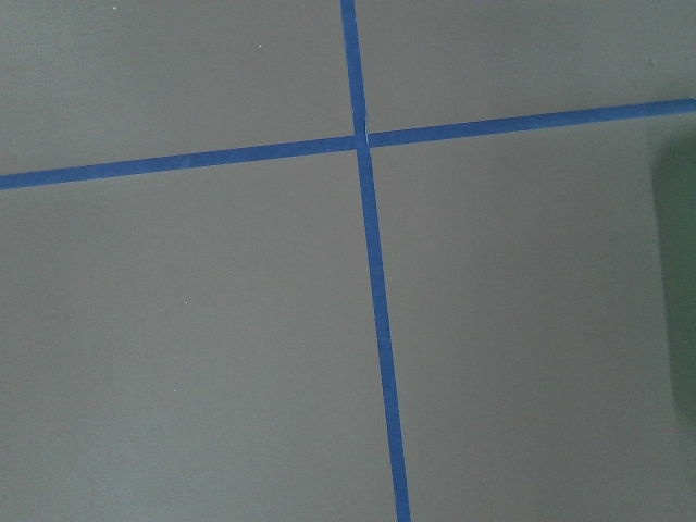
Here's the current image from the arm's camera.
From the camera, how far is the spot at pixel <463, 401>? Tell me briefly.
From the lens, the spot at pixel <463, 401> is about 36.8cm away.
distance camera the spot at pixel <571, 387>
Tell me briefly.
The spot at pixel <571, 387> lies at roughly 36.7cm from the camera.
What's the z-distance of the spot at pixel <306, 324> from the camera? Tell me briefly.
The spot at pixel <306, 324> sits 36.8cm from the camera.
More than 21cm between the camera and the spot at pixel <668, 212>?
yes
